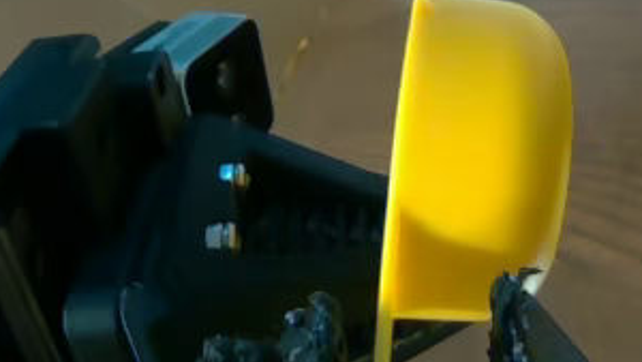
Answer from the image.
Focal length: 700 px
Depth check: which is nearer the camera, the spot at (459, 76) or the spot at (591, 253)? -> the spot at (459, 76)
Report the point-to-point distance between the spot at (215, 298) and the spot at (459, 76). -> 2.1 in
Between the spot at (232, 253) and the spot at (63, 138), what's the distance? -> 1.4 in
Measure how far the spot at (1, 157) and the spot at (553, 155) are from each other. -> 3.4 in
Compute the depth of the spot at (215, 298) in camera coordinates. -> 4.7 in
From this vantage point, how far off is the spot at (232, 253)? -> 5.1 in
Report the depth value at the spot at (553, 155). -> 4.4 in
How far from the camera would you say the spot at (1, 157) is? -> 4.5 in
